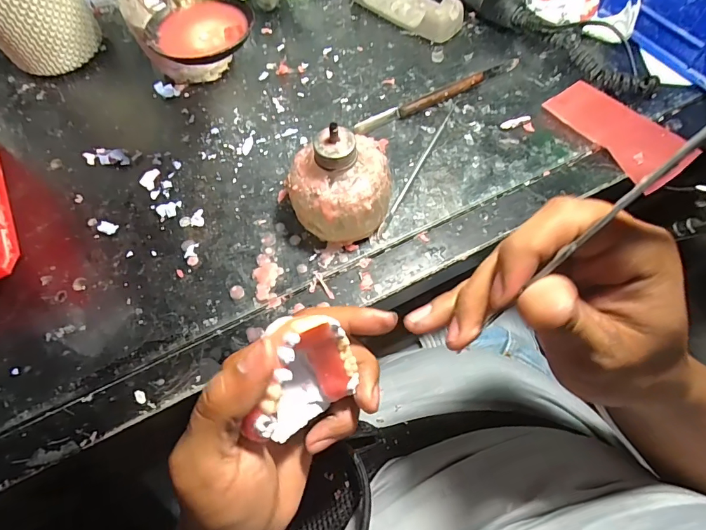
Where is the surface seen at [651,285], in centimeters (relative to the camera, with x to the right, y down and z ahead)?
(12.7, 0.9, 17.7)

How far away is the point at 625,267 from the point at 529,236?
0.144ft

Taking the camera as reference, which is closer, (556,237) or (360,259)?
(556,237)

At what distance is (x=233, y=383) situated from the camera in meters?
0.174

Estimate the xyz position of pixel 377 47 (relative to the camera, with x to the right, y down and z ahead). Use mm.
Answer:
(25, -219, 420)

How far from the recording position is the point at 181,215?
0.340m

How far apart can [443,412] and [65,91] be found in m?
0.456

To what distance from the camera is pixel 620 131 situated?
1.179 feet

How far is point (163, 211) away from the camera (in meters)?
0.340

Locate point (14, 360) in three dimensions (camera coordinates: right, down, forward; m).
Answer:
(-0.237, 0.066, 0.292)

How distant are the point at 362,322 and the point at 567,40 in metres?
0.345

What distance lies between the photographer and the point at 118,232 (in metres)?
0.335

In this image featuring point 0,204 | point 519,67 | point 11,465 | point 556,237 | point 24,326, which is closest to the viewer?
point 556,237

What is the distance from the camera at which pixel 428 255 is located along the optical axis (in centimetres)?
32.1

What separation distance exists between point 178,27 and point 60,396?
10.39 inches

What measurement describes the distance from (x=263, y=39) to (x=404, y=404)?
14.96 inches

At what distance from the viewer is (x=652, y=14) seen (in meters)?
0.385

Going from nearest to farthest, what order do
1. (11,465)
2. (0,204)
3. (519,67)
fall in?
(11,465)
(0,204)
(519,67)

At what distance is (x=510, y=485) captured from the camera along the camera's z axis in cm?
25.5

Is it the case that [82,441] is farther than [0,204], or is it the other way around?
[0,204]

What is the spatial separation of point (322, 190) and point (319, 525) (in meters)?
0.229

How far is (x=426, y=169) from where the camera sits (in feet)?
1.160

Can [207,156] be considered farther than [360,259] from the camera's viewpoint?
Yes
